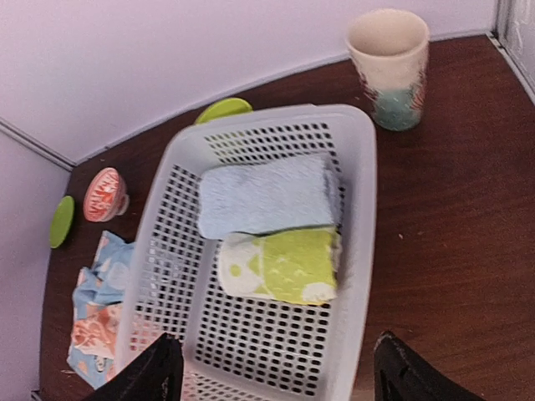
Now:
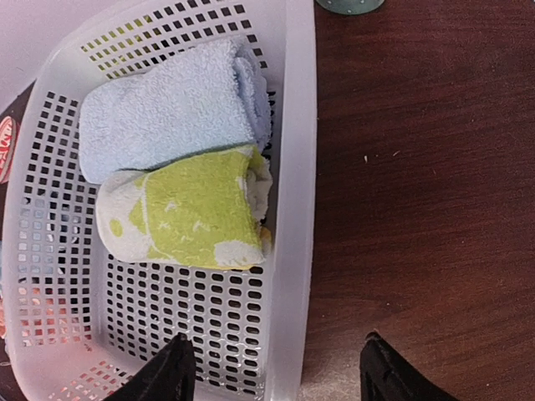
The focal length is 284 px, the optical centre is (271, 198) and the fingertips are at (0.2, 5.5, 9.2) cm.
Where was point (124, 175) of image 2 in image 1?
[239, 236]
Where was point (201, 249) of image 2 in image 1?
[295, 288]
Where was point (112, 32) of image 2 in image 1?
[234, 133]
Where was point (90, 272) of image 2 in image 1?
[191, 302]
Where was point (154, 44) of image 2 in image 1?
[263, 147]
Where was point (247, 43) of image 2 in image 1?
[329, 156]
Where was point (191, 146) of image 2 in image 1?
[292, 223]
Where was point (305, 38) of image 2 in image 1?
[371, 159]
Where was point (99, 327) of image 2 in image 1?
[189, 345]
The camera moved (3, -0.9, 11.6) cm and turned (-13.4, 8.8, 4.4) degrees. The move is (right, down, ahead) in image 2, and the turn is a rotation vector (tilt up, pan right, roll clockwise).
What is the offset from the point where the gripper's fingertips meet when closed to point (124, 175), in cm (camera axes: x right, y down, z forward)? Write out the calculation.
Same point in image 1: (239, 236)
Lens distortion: too large to triangulate
Depth by eye ~ 18.8 cm
Right of the camera ~ -10.8 cm
Down from the camera ~ -1.7 cm
Offset = (right, down, depth) - fingertips = (-10.8, -1.7, 18.8) - (0.2, 5.5, 9.2) = (-11.0, -7.2, 9.6) cm
Between the fingers? no
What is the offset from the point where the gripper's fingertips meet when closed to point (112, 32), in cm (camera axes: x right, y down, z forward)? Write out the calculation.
Same point in image 1: (234, 133)
Lens distortion: too large to triangulate
Depth by eye ~ 18.0 cm
Right of the camera ~ -13.1 cm
Down from the camera ~ -13.8 cm
Offset = (right, down, depth) - fingertips = (-13.1, -13.8, 18.0) - (0.2, 5.5, 9.2) = (-13.3, -19.3, 8.8) cm
Between the fingers? no
